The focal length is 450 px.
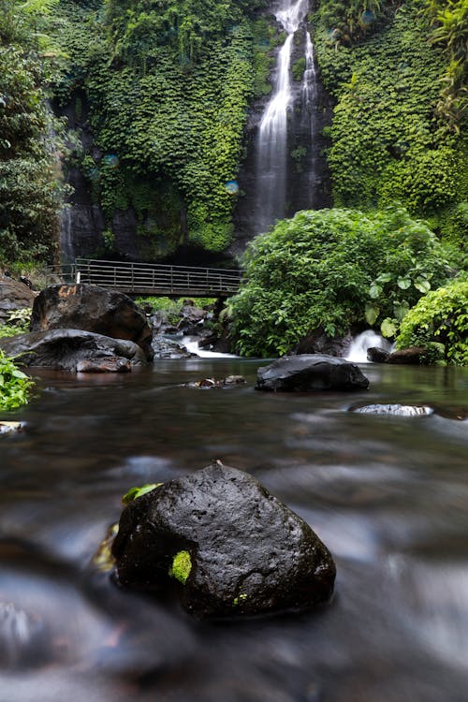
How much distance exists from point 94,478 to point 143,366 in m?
7.53

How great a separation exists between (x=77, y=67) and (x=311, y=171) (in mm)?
14883

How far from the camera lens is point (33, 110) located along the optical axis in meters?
12.2

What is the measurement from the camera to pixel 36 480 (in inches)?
88.4

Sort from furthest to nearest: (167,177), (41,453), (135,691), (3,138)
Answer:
(167,177) → (3,138) → (41,453) → (135,691)

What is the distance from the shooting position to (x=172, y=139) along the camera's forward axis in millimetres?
25188

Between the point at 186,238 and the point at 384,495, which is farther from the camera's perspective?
the point at 186,238

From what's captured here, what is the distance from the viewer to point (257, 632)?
1261 mm

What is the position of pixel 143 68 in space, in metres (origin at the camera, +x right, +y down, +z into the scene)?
(-5.22, -16.30, 25.81)

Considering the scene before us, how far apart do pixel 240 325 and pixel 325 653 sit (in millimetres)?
12571

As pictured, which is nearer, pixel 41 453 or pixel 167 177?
pixel 41 453

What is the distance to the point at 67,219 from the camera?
25938mm

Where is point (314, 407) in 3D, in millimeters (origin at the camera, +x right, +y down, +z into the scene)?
(791, 560, 4418)

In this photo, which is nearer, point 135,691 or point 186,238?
point 135,691

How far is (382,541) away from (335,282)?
35.0 feet

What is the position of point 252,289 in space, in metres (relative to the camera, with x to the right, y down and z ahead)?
(0.52, -1.75, 12.75)

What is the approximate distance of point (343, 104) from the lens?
24.0 metres

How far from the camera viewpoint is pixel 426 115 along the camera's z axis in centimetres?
2200

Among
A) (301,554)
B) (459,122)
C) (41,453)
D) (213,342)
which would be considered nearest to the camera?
(301,554)

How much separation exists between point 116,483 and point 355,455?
1.41 meters

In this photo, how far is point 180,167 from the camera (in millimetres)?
25375

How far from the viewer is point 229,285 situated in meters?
23.5

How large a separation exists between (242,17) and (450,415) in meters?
31.3
